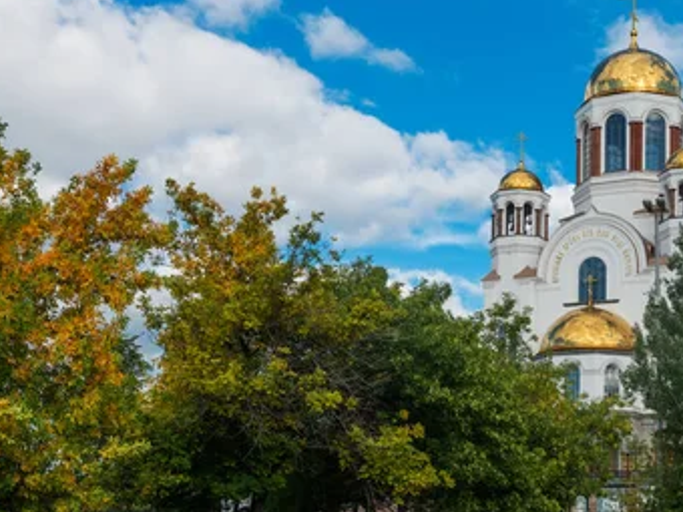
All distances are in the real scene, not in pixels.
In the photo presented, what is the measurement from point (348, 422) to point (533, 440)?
5.78 metres

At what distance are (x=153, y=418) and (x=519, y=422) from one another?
6381 mm

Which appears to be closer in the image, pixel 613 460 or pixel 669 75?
pixel 613 460

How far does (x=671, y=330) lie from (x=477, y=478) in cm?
808

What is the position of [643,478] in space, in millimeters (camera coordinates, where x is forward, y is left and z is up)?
(26747, -6630, -4900)

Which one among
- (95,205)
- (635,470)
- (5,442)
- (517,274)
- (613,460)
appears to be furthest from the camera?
(517,274)

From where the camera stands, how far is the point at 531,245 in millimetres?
57068

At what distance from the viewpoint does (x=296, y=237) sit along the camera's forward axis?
65.7 feet

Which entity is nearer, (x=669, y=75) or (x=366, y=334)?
(x=366, y=334)

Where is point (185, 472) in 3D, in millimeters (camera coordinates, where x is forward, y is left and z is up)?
(19398, 2404, -3364)

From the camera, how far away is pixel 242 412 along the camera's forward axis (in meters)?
18.6

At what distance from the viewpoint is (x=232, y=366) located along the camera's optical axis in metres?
18.0

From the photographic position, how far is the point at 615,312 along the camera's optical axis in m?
53.1

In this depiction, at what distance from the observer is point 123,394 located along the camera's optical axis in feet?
55.2

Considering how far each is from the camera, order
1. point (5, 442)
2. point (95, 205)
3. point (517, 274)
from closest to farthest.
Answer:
1. point (5, 442)
2. point (95, 205)
3. point (517, 274)

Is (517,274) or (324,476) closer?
(324,476)

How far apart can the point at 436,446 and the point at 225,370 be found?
4.15 metres

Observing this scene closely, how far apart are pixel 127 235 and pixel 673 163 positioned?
39.0 meters

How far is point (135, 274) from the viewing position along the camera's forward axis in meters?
17.5

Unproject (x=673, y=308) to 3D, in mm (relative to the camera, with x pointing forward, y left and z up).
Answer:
(26791, -7319, -1154)

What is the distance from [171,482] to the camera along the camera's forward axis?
60.8 ft

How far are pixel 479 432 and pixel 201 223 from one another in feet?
19.2

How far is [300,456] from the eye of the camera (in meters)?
20.1
